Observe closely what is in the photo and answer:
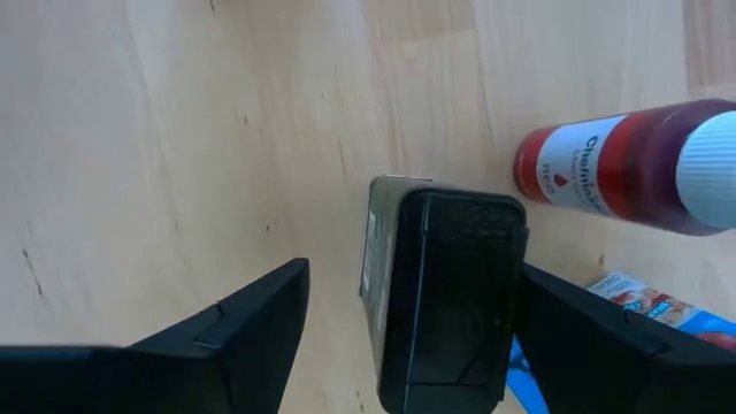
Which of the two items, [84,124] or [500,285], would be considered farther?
[84,124]

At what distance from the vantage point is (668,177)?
0.291ft

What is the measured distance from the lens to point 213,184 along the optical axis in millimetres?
160

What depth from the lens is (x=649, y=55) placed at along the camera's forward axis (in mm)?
165

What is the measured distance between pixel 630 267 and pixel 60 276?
0.856ft

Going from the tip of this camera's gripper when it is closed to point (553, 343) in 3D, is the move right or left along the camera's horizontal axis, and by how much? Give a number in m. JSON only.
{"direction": "right", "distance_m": 0.030}

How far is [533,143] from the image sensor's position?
0.156m

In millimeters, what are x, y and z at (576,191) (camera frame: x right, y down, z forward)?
(69, -7, 125)

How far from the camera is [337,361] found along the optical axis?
0.570 ft

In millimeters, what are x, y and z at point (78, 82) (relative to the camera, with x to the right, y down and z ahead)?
(-120, -53, 151)

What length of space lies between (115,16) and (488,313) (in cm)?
17.8

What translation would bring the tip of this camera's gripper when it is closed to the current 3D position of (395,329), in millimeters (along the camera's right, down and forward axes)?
(-4, 9, -20)

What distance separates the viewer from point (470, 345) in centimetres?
8.9

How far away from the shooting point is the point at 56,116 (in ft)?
0.500

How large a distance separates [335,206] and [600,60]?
135 millimetres

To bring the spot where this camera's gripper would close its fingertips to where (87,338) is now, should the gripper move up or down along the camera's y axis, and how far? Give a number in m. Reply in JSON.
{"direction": "down", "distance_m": 0.038}

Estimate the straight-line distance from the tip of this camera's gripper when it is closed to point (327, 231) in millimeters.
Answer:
64

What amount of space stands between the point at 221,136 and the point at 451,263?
117 mm

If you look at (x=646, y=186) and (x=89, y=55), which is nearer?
(x=646, y=186)

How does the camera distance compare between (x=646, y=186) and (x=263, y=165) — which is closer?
(x=646, y=186)

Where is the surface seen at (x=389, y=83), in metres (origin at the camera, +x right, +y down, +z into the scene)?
(0.008, -0.055, 0.159)

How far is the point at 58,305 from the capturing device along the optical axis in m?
0.162

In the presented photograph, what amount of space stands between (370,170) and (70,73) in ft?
0.425

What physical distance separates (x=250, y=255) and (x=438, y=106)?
106mm

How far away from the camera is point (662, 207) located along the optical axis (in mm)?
93
